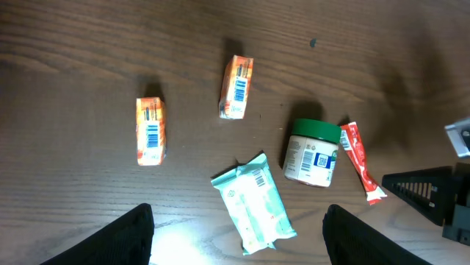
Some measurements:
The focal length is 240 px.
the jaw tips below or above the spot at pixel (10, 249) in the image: above
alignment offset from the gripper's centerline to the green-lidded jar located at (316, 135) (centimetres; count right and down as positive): (10.3, 6.6)
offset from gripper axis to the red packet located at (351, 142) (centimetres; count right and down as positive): (18.7, 11.2)
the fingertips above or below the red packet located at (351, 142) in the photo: below
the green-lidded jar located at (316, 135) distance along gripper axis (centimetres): 20.5
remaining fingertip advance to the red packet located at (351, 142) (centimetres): 27.0
